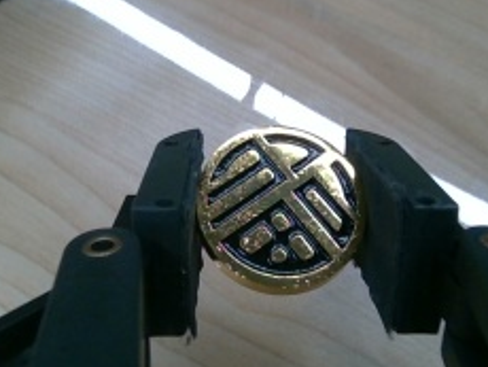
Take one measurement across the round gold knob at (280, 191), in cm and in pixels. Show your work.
True span ≈ 3.3 cm
Endpoints: (280, 128), (280, 293)
Span in the image = 293 − 128 = 165 px
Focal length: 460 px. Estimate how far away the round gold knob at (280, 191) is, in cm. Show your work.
Depth = focal length × true span ÷ span in the image = 460 × 3.3 ÷ 165 = 9.2 cm
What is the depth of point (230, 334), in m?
0.137
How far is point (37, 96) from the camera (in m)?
0.180
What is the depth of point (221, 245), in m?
0.087
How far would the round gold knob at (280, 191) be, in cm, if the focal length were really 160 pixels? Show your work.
Depth = focal length × true span ÷ span in the image = 160 × 3.3 ÷ 165 = 3.2 cm
